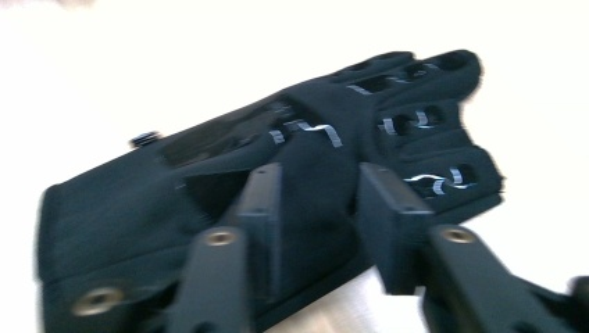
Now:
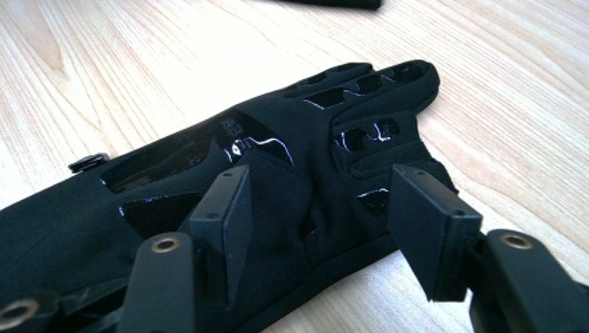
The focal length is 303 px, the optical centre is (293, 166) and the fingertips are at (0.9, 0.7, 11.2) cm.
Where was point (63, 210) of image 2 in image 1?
[128, 180]
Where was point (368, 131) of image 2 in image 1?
[413, 117]
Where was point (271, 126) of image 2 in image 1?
[320, 110]
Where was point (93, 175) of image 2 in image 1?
[150, 151]
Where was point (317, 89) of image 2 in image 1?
[363, 75]
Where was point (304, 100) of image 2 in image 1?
[351, 86]
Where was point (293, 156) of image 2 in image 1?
[342, 138]
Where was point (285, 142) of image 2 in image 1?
[333, 125]
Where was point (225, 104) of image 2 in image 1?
[273, 87]
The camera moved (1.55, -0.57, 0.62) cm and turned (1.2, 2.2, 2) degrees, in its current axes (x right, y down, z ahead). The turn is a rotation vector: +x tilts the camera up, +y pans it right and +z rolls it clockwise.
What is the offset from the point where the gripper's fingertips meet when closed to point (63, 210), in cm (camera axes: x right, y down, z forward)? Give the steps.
Match in image 1: (128, 180)
Lens distortion: small
Corrected for the turn = (128, 180) rotated by (-1.2, -2.2, -2) degrees = (113, 193)
Disparity in x = 113 − 63 = 50 px
Pixels from centre = 113 − 293 = -180 px
Depth = (focal length × move right − pixels from centre × move ahead) ÷ disparity = (303 × 1.55 − (-180) × 0.62) ÷ 50 = (469.65 − (-111.6)) ÷ 50 = 581.25 ÷ 50 = 11.6 cm
Right of the camera = (x − centre x) × depth ÷ focal length = (63 − 293) × 11.6 ÷ 303 = -8.8 cm
Down from the camera = (y − centre y) × depth ÷ focal length = (210 − 166) × 11.6 ÷ 303 = 1.7 cm
Offset = (right, down, depth) − fingertips = (-8.8, 1.7, 11.6) − (0.9, 0.7, 11.2) = (-9.7, 1.0, 0.4) cm
Would closing now pinch that exact spot? no
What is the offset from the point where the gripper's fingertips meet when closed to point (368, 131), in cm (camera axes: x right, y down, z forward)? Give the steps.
Match in image 1: (413, 117)
Lens distortion: small
Corrected for the turn = (413, 117) rotated by (-1.2, -2.2, -2) degrees = (398, 120)
Disparity in x = 398 − 368 = 30 px
Pixels from centre = 398 − 293 = 105 px
Depth = (focal length × move right − pixels from centre × move ahead) ÷ disparity = (303 × 1.55 − 105 × 0.62) ÷ 30 = (469.65 − 65.1) ÷ 30 = 404.55 ÷ 30 = 13.5 cm
Right of the camera = (x − centre x) × depth ÷ focal length = (368 − 293) × 13.5 ÷ 303 = 3.3 cm
Down from the camera = (y − centre y) × depth ÷ focal length = (131 − 166) × 13.5 ÷ 303 = -1.6 cm
Offset = (right, down, depth) − fingertips = (3.3, -1.6, 13.5) − (0.9, 0.7, 11.2) = (2.4, -2.3, 2.3) cm
Would closing now pinch that exact spot? no
